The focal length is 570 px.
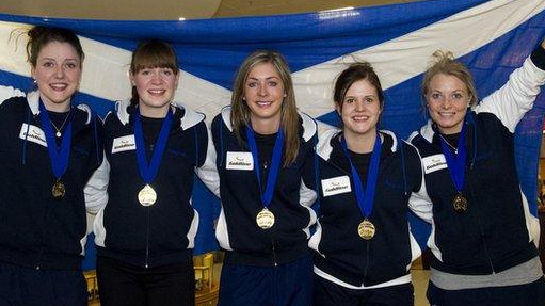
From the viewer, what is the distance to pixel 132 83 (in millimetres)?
2410

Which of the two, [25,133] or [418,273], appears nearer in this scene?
[25,133]

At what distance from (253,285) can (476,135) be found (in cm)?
105

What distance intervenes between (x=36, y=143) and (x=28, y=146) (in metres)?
0.03

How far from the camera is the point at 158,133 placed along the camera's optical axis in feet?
7.46

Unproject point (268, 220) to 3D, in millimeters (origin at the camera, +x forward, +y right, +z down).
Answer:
(2204, -17, 260)

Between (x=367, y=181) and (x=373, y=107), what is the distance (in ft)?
1.00

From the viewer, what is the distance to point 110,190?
2.22 metres

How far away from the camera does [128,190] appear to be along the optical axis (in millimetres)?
2165

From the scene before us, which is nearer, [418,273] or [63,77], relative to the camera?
[63,77]

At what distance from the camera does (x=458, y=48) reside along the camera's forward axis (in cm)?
271

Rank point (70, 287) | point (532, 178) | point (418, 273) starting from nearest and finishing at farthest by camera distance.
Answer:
point (70, 287)
point (532, 178)
point (418, 273)

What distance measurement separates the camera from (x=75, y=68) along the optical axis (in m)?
2.23

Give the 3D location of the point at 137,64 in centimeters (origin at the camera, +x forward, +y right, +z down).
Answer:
(234, -56, -36)

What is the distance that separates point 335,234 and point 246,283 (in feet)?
1.28

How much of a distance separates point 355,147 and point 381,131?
0.16 m

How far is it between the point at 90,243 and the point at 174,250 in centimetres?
74

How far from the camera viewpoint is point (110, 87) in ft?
9.31

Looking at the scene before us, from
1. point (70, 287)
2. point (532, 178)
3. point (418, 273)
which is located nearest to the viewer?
point (70, 287)

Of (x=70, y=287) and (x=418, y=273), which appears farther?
(x=418, y=273)

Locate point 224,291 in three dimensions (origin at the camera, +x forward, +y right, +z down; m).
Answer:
(2.21, -0.19, 0.54)

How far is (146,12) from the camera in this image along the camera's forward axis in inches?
293

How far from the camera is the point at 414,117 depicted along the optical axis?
2800 millimetres
